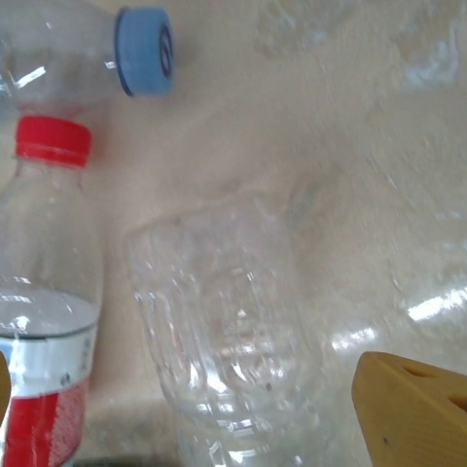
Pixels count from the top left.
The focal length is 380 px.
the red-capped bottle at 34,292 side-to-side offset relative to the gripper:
6.2 cm to the left
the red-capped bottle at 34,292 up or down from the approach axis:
down
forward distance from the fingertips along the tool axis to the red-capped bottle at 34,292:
6.2 cm
